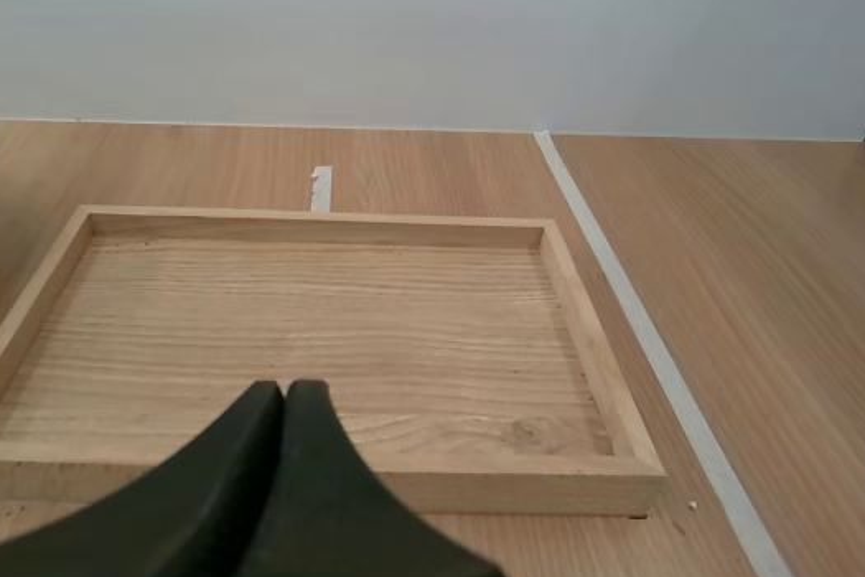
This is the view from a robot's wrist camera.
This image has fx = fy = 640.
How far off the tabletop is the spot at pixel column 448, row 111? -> Around 1.5 cm
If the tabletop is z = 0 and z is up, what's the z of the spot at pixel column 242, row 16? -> Around 8.2 cm
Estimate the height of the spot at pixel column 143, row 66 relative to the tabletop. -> Around 4.4 cm
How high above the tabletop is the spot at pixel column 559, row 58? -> Around 6.0 cm
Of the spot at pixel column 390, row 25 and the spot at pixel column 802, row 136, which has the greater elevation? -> The spot at pixel column 390, row 25
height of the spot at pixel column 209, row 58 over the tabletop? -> Around 5.2 cm
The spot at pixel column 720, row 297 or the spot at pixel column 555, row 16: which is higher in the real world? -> The spot at pixel column 555, row 16
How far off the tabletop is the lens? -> Around 21.9 cm
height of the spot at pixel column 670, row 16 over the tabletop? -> Around 9.2 cm
